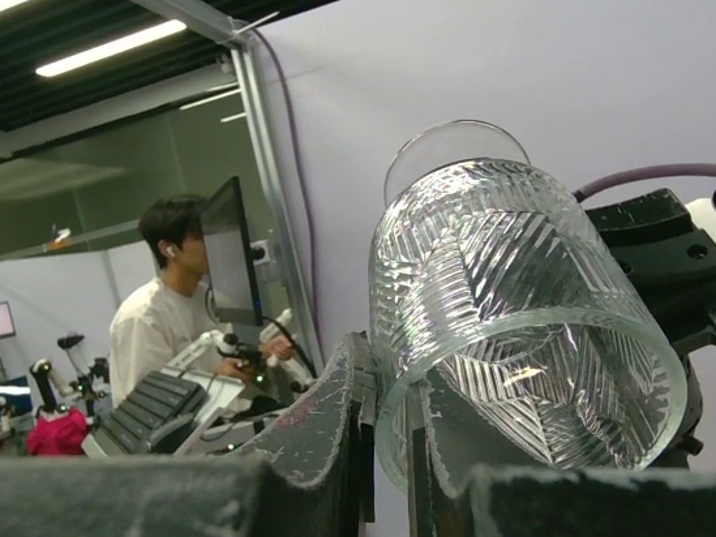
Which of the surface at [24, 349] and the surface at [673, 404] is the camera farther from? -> The surface at [24, 349]
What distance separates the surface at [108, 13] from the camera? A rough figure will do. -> 3.1 m
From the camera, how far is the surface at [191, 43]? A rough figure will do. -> 3.5 m
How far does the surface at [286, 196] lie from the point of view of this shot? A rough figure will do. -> 0.9 m
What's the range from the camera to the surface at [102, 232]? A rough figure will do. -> 4.1 m
